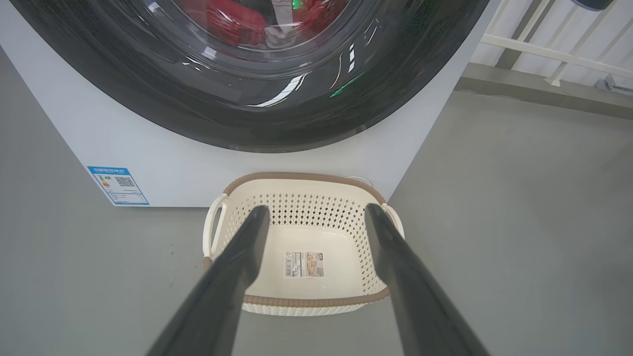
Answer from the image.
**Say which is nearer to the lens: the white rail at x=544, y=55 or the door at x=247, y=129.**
The nearer one is the door.

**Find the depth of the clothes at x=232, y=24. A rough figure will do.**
Roughly 0.33 meters from the viewpoint.

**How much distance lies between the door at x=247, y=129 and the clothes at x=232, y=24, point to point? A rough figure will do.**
I'd say 0.16 meters.

